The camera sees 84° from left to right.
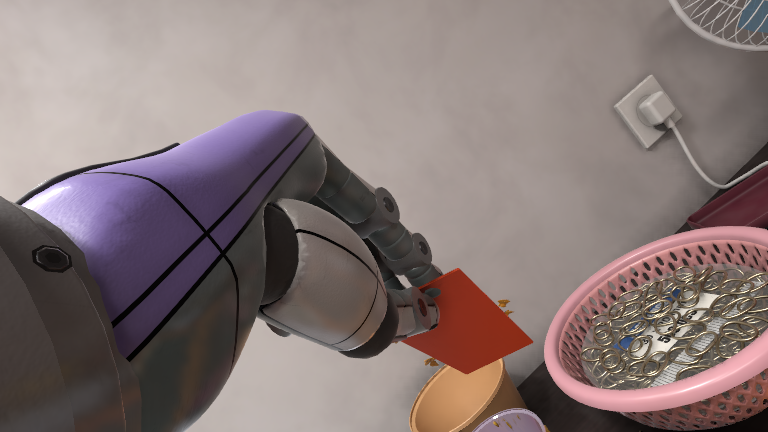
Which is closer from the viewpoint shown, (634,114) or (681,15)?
(681,15)

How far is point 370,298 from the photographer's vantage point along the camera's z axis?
108 millimetres

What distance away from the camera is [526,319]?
2.012 feet

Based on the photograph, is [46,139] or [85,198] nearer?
[85,198]

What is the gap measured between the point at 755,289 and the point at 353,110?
1.545ft

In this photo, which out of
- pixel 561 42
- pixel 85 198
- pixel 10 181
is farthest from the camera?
pixel 561 42

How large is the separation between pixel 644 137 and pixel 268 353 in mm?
630

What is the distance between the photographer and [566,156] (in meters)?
0.64

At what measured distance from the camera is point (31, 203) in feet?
0.21

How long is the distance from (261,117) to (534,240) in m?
0.56

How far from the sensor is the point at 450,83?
24.04 inches

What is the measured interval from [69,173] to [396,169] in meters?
0.53

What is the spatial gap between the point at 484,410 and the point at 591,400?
11.8 centimetres

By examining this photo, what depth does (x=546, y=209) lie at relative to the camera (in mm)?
626

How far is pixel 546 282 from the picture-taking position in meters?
0.62

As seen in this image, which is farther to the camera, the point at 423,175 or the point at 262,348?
the point at 423,175

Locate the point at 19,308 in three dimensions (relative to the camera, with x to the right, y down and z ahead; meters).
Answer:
(-0.035, 0.009, 0.041)

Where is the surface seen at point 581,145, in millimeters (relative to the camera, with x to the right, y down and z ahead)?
(297, -106, 641)

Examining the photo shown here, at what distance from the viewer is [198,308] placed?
6.3cm

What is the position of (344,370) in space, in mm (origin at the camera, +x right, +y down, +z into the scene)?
(-53, 206, 567)

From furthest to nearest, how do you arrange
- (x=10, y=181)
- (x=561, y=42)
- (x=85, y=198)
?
(x=561, y=42) → (x=10, y=181) → (x=85, y=198)

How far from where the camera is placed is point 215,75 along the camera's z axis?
0.56 m

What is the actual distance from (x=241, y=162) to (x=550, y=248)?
60.3cm
